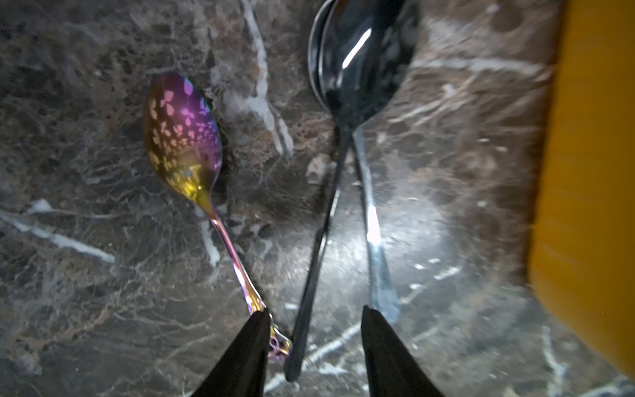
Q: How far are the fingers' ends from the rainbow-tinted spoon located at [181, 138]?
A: ~3.6 inches
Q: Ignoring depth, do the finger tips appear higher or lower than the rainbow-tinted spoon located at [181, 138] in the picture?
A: lower
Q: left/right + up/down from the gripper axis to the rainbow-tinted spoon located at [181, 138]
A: 2.2 inches to the left and 2.5 inches up
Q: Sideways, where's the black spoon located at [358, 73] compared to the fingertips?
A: 0.7 inches to the right
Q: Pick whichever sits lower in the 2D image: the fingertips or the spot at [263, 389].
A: the spot at [263, 389]
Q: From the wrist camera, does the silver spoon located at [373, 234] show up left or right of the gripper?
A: right
